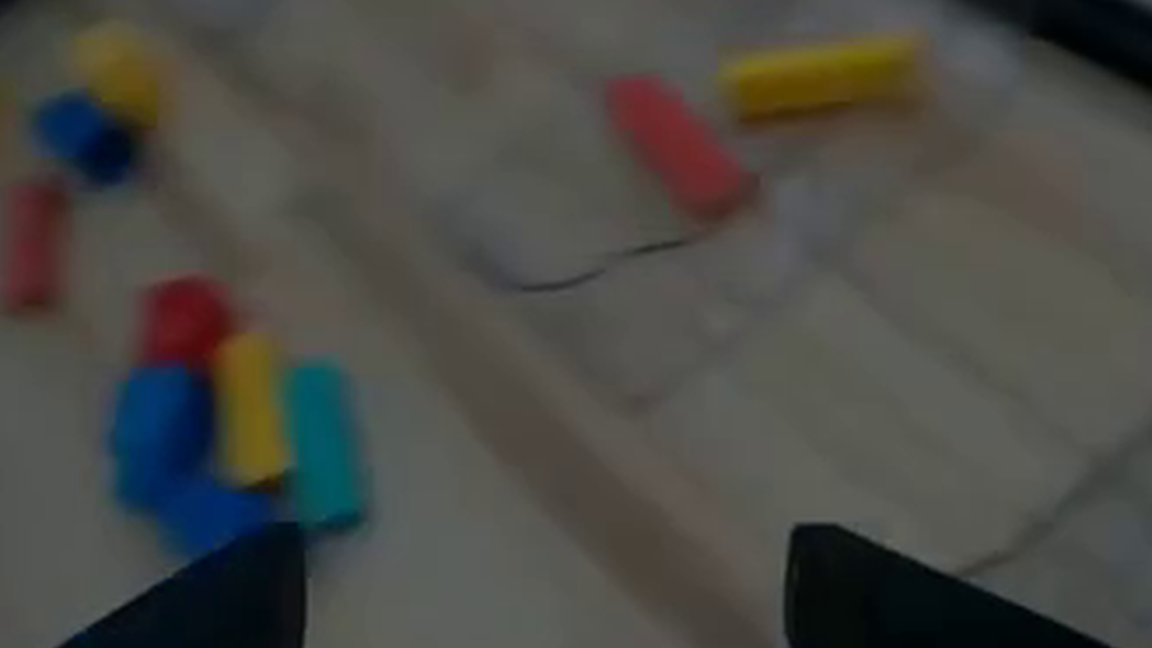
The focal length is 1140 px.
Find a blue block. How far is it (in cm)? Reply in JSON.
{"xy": [75, 127], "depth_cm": 59.0}
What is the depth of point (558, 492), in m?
0.434
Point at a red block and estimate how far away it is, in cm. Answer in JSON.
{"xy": [705, 180], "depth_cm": 45.5}
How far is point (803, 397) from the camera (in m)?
0.416
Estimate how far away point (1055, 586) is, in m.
0.358
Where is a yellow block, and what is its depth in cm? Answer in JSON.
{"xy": [814, 75], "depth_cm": 45.1}
